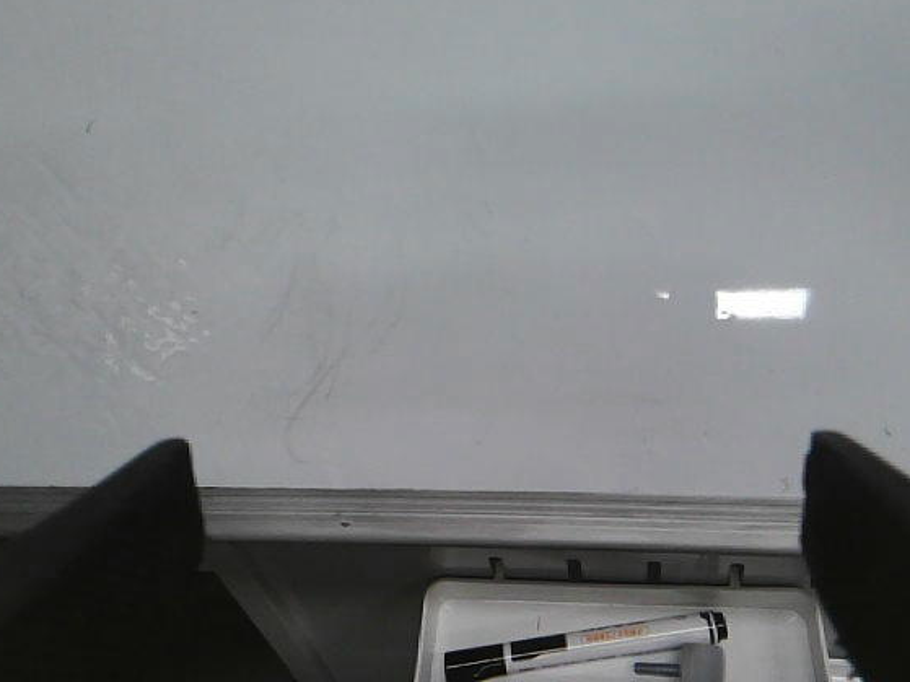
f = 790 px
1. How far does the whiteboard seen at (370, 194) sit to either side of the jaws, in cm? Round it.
left 5 cm
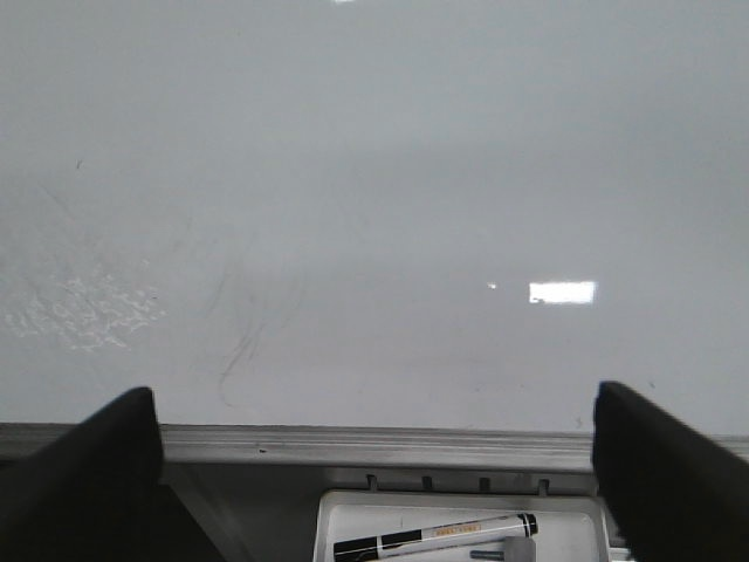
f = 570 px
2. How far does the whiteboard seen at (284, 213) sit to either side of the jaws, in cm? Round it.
left 5 cm
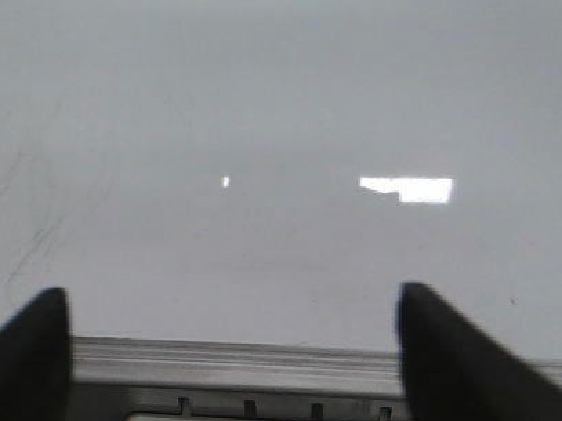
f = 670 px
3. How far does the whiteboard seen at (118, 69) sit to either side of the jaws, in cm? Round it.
left 5 cm
